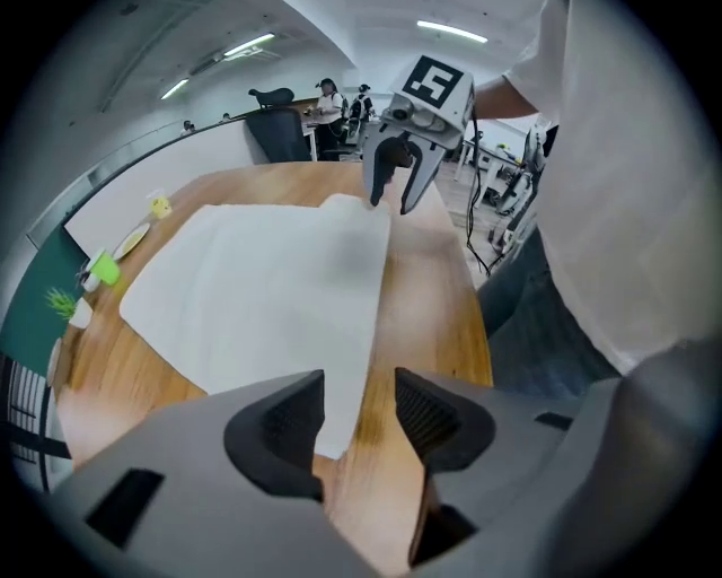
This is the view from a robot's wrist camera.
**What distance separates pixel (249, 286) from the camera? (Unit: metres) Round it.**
0.19 metres

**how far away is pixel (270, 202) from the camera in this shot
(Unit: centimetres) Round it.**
31 centimetres

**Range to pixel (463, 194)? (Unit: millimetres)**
2161 millimetres

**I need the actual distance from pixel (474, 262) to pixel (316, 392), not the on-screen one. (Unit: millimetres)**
1612 millimetres

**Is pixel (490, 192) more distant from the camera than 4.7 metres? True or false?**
false

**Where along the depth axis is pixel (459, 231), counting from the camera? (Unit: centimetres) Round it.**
155 centimetres

